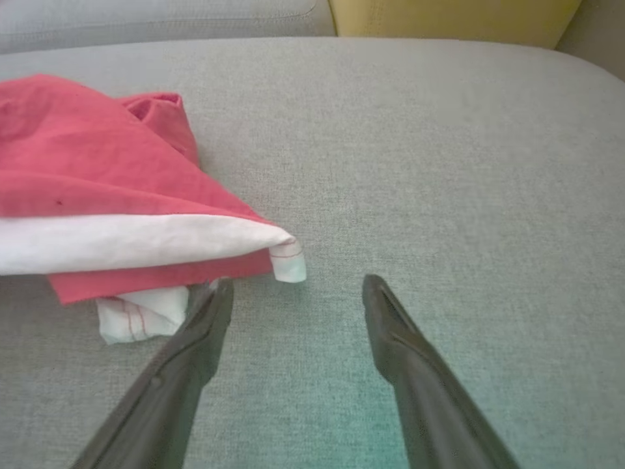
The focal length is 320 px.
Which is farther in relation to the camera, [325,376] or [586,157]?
[586,157]

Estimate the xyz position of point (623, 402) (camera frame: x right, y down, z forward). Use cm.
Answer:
(13.4, 7.2, 13.4)

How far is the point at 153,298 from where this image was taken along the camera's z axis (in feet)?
0.45

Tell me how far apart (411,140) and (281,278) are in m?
0.15

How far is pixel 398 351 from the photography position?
78 mm

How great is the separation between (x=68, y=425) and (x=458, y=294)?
18.2 centimetres

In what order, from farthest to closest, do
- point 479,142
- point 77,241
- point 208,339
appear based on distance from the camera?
point 479,142, point 77,241, point 208,339

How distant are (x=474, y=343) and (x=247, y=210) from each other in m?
0.12

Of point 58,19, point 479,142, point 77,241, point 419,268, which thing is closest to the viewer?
point 77,241

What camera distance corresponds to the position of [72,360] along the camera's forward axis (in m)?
0.13

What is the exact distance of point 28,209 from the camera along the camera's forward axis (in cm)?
12.0

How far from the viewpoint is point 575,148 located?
0.774 ft

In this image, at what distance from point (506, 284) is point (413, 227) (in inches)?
2.11

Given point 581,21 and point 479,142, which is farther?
point 581,21

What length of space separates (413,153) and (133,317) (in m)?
0.19

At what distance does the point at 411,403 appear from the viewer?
0.224ft

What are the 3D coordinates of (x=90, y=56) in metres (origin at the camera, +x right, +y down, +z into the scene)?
(-0.211, -0.170, 0.300)

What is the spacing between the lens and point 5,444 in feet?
0.36

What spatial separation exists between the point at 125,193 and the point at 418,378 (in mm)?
123

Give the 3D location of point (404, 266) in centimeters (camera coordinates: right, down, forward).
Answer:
(4.7, 1.7, 16.6)

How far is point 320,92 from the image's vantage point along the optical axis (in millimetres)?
258

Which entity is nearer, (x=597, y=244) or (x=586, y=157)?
(x=597, y=244)

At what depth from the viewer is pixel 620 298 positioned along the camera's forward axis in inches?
6.43
